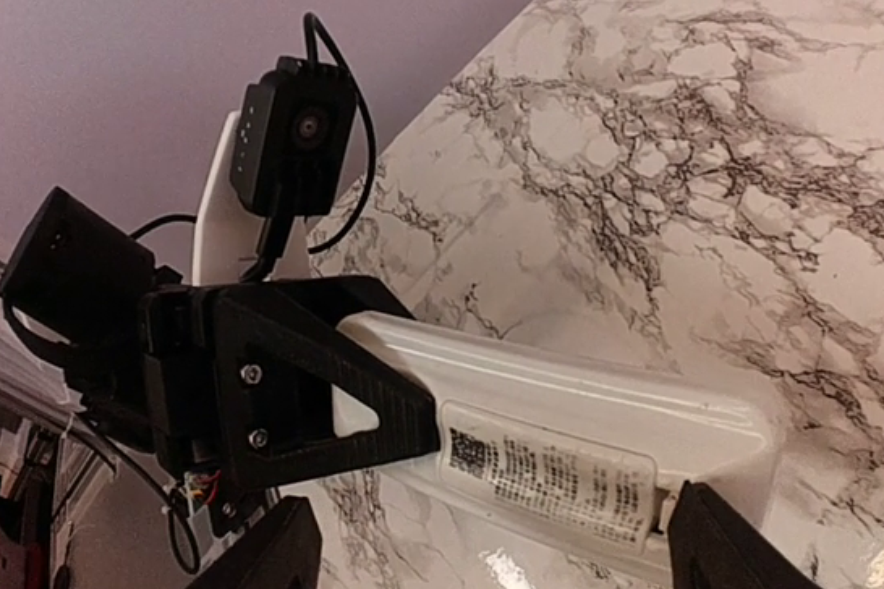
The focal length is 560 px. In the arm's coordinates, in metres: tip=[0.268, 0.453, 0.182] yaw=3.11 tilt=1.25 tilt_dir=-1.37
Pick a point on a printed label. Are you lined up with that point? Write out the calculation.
Printed label: pixel (546, 481)
Where the gripper would land if it went straight down: (563, 540)
Error right in the image ≈ 0.000 m
Error up in the image ≈ 0.013 m
Image right, in the arm's axes = (cos(yaw), sin(yaw)) = (cos(3.11), sin(3.11)) = (-1.000, 0.032)
Image up, in the arm's axes = (-sin(yaw), cos(yaw)) = (-0.032, -1.000)
Move = error right × image right + error up × image up = 0.000 × (-1.000, 0.032) + 0.013 × (-0.032, -1.000) = (0.000, -0.013) m
New position = tip + move = (0.268, 0.453) + (0.000, -0.013) = (0.268, 0.440) m
Length of the move = √(0.000² + (-0.013)²) = 0.013 m
Lined up (within 0.02 m)? 0.013 < 0.02, so yes
